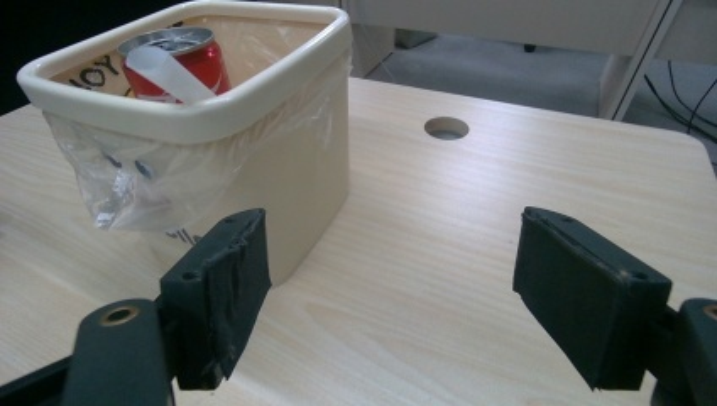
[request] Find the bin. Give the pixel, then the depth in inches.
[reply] (288,170), 8.8 inches
